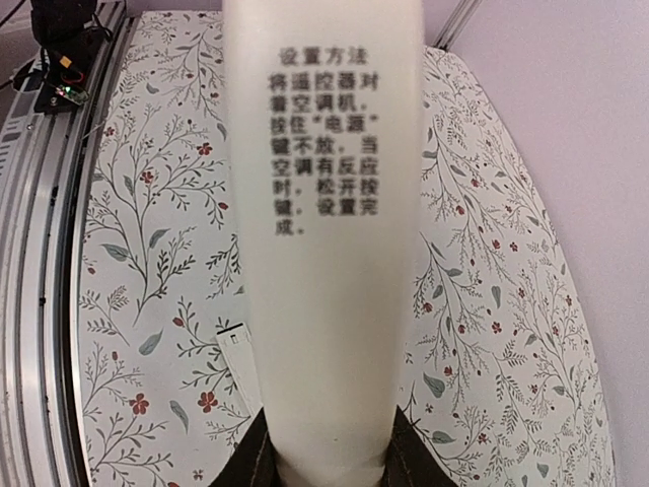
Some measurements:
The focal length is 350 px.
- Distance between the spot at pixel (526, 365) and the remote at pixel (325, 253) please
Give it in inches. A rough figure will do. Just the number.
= 18
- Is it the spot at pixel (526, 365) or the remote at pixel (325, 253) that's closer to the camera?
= remote at pixel (325, 253)
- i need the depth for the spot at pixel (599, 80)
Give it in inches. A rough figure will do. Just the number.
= 16
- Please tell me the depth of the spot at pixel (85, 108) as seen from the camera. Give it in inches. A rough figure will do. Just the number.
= 14
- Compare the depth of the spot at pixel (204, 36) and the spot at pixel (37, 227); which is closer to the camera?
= spot at pixel (37, 227)
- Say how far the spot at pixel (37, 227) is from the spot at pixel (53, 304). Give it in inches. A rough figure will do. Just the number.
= 4
